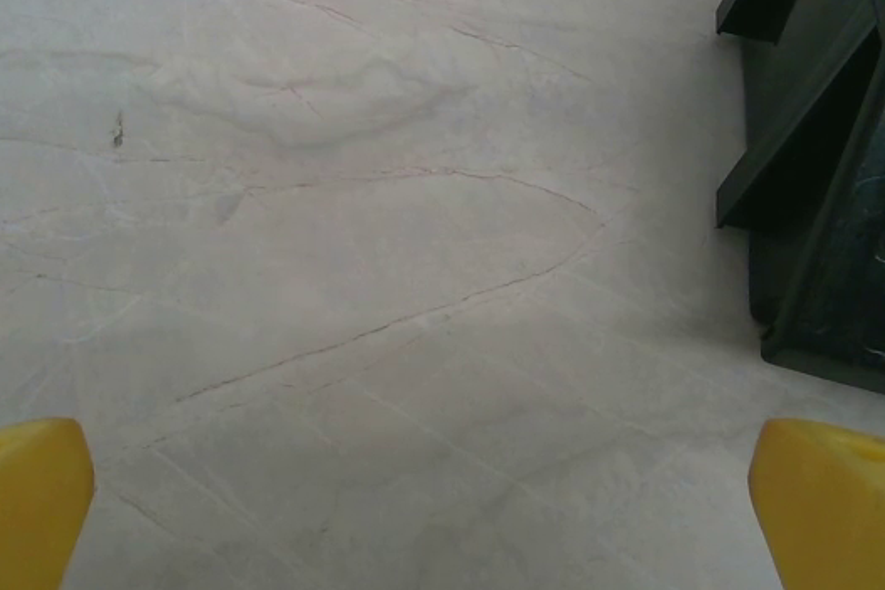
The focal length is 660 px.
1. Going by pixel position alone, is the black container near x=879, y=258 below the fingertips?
No.
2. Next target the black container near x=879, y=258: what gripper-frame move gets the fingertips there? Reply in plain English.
Estimate: 8.7 centimetres to the right, 1.0 centimetres up and 3.8 centimetres forward.
